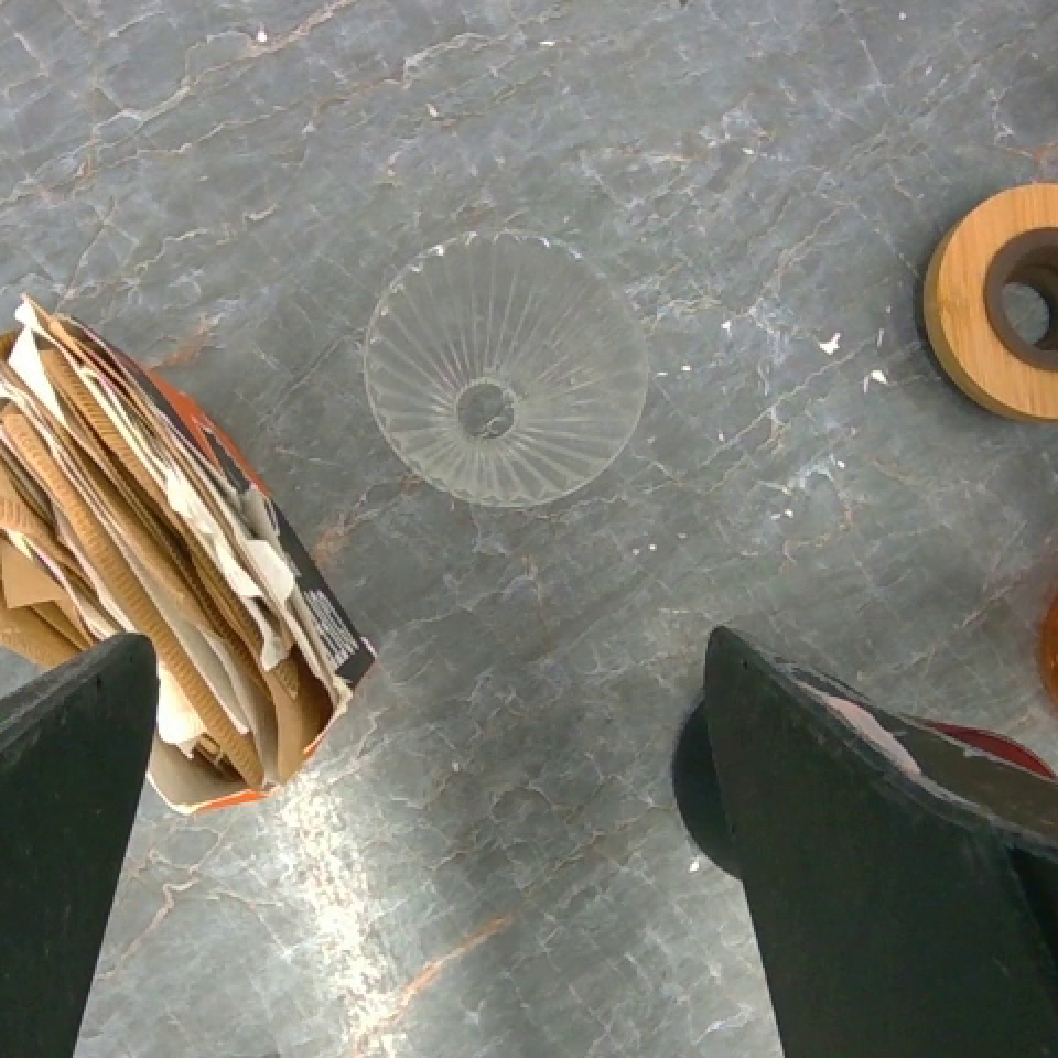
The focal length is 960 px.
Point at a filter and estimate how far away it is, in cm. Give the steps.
Pixel: (503, 342)
Endpoints: (366, 370), (646, 370)
Size in pixels = 646 - 366 = 280 px
Actual size: about 10.1 cm
Distance = focal length * actual size / size in pixels = 960 * 10.1 / 280 = 34.6 cm
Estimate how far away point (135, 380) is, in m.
0.260
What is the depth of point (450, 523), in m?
0.395
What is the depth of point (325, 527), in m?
0.392
